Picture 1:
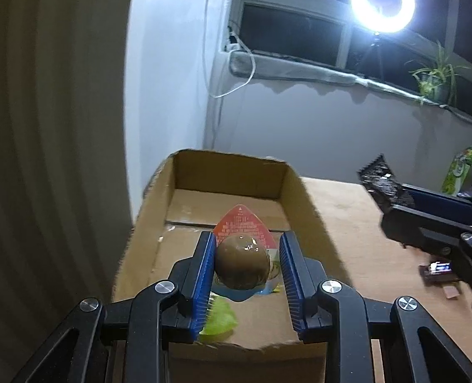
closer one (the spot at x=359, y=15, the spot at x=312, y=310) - The spot at x=312, y=310
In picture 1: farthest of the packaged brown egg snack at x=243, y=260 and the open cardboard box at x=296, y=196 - The open cardboard box
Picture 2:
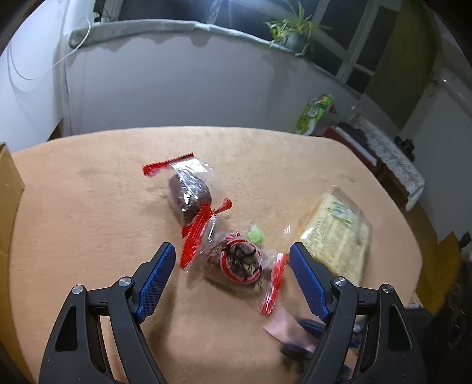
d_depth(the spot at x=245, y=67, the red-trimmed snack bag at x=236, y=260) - 44.3cm
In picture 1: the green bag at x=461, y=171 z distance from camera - 81.8cm
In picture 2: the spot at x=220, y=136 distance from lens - 26.4cm
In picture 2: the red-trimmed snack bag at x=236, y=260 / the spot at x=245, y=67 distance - 69.2cm
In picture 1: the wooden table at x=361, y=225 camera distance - 34.8cm
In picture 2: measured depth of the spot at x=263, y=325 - 11.2cm
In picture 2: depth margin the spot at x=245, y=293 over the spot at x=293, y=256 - 2.1cm
